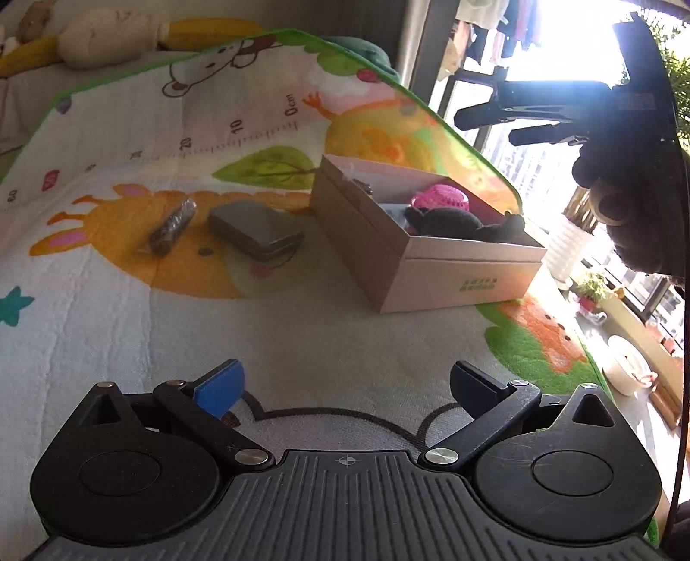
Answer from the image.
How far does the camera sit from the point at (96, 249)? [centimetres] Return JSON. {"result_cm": 21.2}
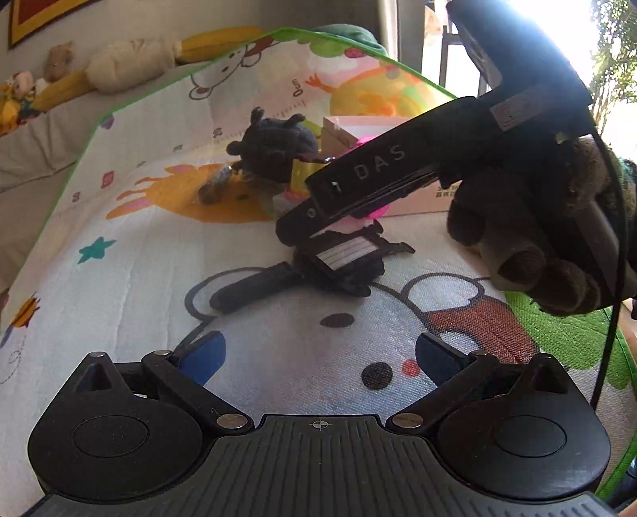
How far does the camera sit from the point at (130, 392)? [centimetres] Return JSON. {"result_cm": 6.4}
